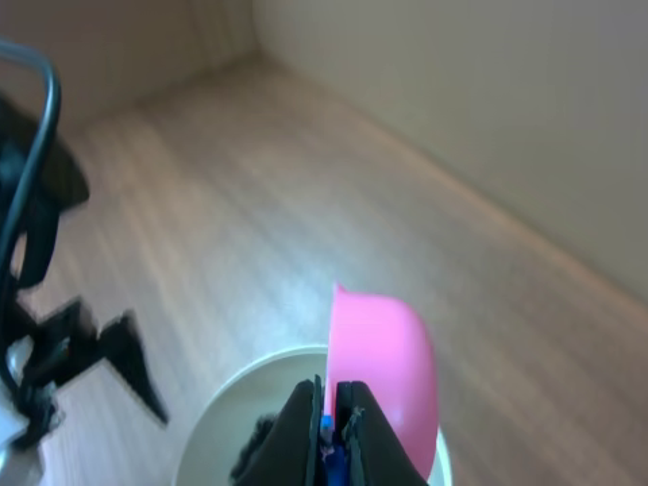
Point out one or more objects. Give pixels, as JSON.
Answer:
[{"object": "pink scoop", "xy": [382, 363]}]

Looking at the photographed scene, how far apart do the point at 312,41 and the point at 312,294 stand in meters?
0.442

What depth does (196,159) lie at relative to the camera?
0.668 meters

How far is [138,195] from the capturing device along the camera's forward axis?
635 mm

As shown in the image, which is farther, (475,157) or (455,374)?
(475,157)

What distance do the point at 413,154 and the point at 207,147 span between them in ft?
1.047

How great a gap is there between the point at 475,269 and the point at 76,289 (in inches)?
18.28

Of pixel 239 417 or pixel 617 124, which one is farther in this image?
pixel 617 124

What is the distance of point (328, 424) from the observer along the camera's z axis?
8.0 centimetres

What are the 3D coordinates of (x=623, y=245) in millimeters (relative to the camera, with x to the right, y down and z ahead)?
(276, 2, 395)

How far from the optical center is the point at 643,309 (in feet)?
1.298

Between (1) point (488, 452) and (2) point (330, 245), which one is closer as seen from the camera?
(1) point (488, 452)

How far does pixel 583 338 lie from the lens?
0.388 meters

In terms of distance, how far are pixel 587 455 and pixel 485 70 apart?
354 mm

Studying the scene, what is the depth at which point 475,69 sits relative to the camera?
442 mm

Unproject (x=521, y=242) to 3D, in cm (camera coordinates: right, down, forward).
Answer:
(21.4, -0.1, 46.8)

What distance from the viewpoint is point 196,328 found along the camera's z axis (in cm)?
46.5

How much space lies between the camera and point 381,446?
0.065 meters
